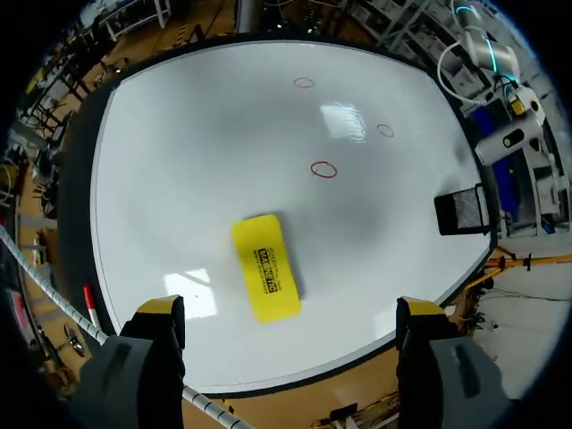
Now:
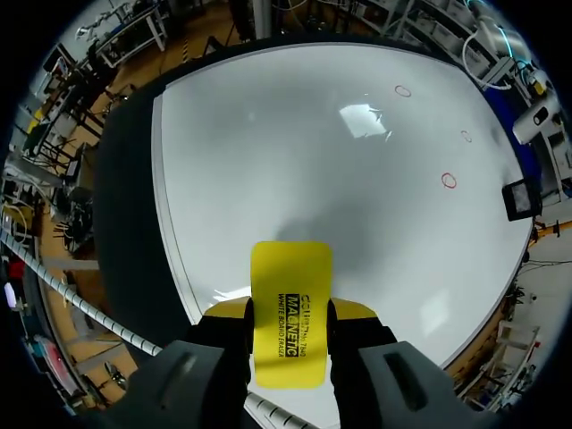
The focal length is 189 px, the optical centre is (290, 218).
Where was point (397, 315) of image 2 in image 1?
[221, 288]
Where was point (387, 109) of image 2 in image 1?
[270, 99]
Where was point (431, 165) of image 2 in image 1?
[299, 152]
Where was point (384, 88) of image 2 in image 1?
[283, 79]
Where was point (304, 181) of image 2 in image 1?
[166, 160]
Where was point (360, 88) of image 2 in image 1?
[253, 81]
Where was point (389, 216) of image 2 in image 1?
[223, 193]
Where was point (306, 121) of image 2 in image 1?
[186, 114]
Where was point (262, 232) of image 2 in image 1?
[134, 194]
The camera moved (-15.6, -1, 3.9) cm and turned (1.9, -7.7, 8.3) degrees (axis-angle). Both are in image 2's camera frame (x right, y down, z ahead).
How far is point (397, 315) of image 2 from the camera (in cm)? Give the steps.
Same point in image 1: (221, 288)
Lens distortion: too large to triangulate
Estimated depth ≈ 16.1 cm
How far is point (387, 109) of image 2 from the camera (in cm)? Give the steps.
Same point in image 1: (270, 99)
Lens distortion: too large to triangulate
Estimated depth ≈ 20.4 cm
